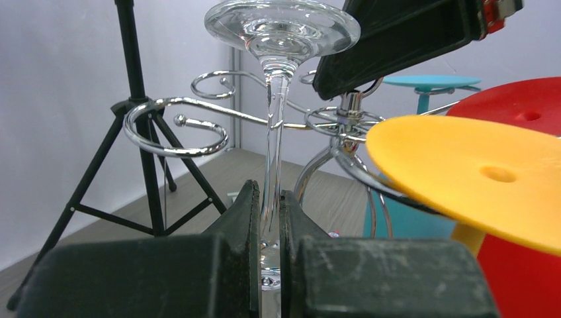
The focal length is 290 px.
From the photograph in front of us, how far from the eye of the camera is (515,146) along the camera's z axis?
0.093 meters

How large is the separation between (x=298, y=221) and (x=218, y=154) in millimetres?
837

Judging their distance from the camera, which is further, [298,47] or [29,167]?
[29,167]

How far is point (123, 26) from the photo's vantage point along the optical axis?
0.362 metres

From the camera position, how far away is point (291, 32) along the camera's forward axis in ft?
0.378

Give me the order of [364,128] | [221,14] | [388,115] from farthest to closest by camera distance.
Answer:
1. [388,115]
2. [364,128]
3. [221,14]

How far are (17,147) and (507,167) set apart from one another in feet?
2.034

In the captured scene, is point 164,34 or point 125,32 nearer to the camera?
point 125,32

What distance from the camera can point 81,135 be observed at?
1.773 feet

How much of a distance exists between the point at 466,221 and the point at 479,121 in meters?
0.061

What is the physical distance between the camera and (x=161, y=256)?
0.033 meters

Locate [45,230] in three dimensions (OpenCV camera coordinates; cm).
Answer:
(-43.4, 13.2, 52.2)

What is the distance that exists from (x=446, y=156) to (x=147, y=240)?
3.32 inches

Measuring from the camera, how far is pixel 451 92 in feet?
0.727

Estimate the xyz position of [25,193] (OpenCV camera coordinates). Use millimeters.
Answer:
(-435, 58, 482)

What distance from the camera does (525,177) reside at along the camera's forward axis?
3.10 inches

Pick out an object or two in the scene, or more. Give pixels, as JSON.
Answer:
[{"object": "clear wine glass", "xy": [280, 30]}]

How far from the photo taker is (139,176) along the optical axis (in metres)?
0.672
